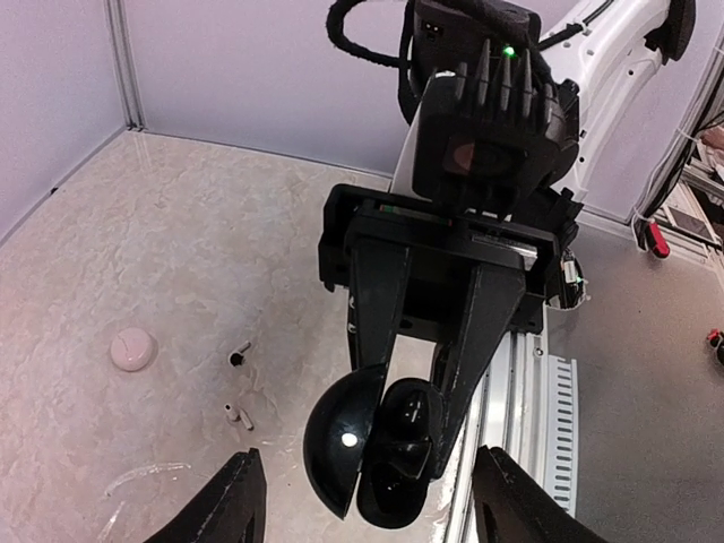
**Question:** How far do I shift left or right to line up with the pale round puck?
**Answer:** Left 24.1 centimetres

**Question:** How far does the hand need to go straight ahead to be even with the pale round puck?
**Answer:** ~23.1 centimetres

